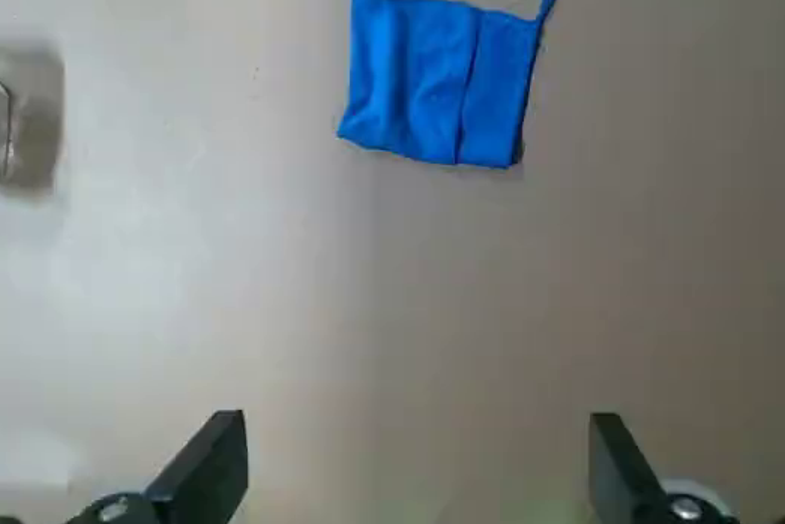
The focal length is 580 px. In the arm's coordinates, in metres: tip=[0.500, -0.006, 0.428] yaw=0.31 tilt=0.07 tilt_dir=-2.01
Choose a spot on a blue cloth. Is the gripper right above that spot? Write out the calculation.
Blue cloth: pixel (440, 80)
Spot straight below the gripper: (467, 197)
Gap right in the picture ≈ -0.024 m
Gap up in the picture ≈ 0.113 m
Picture right, in the arm's axes = (cos(yaw), sin(yaw)) = (cos(0.31), sin(0.31)) = (0.952, 0.305)
Picture up, in the arm's axes = (-sin(yaw), cos(yaw)) = (-0.305, 0.952)
Move = gap right × picture right + gap up × picture up = -0.024 × (0.952, 0.305) + 0.113 × (-0.305, 0.952) = (-0.057, 0.100) m
Target = tip + move = (0.500, -0.006) + (-0.057, 0.100) = (0.443, 0.094) m
Length of the move = √((-0.057)² + 0.100²) = 0.115 m
Lined up (within 0.02 m)? 0.115 ≥ 0.02, so no
